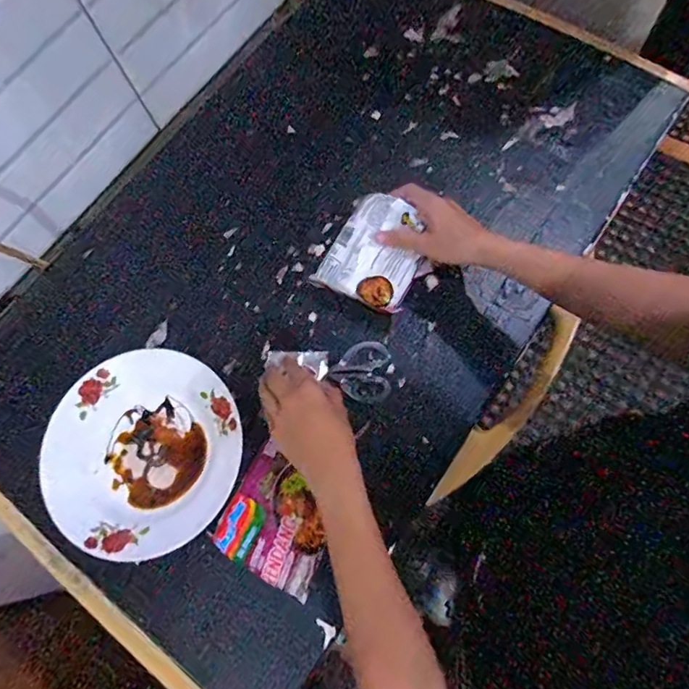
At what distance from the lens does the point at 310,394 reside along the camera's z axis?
0.466 metres

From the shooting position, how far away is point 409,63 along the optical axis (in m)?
0.666

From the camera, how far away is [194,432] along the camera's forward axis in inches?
20.60

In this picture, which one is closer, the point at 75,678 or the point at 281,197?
the point at 281,197

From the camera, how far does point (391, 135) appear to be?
0.633 m

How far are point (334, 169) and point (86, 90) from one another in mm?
321

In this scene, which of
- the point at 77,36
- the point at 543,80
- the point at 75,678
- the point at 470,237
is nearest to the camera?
the point at 470,237

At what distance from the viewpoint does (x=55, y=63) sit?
1.797 feet

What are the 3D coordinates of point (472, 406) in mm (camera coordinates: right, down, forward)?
(140, 67, 542)

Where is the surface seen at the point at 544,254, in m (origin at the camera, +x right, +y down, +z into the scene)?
(0.187, -0.085, 0.462)

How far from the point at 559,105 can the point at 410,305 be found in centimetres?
34.7

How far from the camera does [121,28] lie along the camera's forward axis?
0.580 m

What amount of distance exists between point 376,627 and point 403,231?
1.211 feet

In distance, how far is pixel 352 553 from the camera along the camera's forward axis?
1.277ft

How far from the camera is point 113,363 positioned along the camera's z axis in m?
0.528

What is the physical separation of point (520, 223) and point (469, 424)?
26.0 cm

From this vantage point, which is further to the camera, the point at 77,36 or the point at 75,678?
the point at 75,678

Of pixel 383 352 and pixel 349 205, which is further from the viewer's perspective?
pixel 349 205

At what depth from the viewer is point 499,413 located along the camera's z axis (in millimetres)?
537

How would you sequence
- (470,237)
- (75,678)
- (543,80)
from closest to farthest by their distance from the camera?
1. (470,237)
2. (543,80)
3. (75,678)

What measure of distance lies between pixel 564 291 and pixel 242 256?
14.07 inches

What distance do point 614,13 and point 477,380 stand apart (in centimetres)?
75.1

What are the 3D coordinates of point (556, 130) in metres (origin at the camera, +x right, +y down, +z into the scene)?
(0.271, -0.274, 0.631)
